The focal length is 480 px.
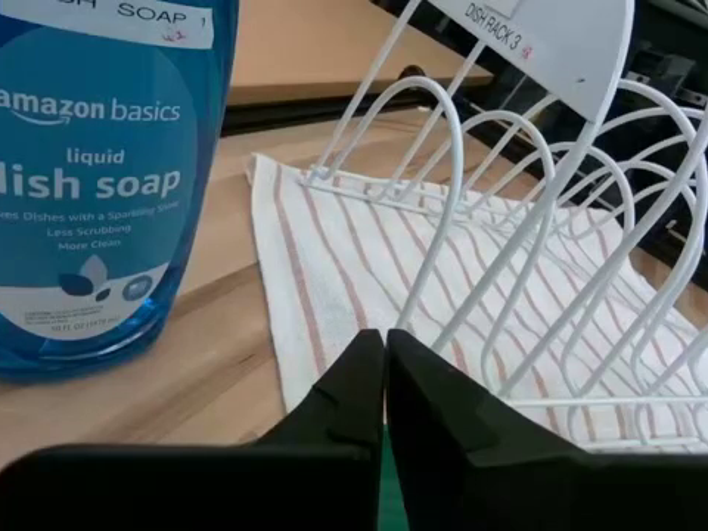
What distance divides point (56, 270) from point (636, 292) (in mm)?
562

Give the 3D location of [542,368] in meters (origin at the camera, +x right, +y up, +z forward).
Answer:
(0.141, -0.077, 0.366)

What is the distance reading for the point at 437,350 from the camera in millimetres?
312

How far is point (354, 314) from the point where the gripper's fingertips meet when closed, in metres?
0.207

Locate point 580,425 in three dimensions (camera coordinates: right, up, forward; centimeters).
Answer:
(15.2, -10.8, 32.8)

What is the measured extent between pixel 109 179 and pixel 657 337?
1.680 feet

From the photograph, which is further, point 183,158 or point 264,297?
point 264,297

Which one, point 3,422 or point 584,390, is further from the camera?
point 584,390

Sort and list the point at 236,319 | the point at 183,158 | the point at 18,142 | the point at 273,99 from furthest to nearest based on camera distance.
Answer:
the point at 273,99 → the point at 236,319 → the point at 183,158 → the point at 18,142

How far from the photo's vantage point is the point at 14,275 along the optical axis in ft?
0.509

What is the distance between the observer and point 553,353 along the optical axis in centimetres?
38.9

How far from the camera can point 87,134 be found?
0.452 feet

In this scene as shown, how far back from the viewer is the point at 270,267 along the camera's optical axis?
317 mm

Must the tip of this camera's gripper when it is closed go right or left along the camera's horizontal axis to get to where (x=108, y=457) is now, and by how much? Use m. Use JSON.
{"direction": "left", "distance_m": 0.022}

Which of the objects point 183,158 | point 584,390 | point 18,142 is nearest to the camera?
point 18,142

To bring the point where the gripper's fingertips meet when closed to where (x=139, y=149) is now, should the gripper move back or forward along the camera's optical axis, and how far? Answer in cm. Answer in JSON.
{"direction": "forward", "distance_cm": 4.1}

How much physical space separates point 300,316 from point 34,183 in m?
0.178

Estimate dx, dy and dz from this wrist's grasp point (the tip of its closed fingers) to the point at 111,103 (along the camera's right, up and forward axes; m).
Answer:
(-0.075, 0.068, 0.026)

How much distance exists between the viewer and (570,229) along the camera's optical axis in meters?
0.593

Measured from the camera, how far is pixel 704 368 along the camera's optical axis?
0.463 meters

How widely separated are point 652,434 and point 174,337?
34.0 centimetres

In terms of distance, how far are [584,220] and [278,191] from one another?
431 mm

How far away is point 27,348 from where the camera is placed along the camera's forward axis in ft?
0.580

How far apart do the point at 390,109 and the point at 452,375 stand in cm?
65.6

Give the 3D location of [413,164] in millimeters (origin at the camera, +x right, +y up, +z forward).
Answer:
(70, 120, 575)

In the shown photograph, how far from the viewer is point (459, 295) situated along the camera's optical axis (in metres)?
0.388

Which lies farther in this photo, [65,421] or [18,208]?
[65,421]
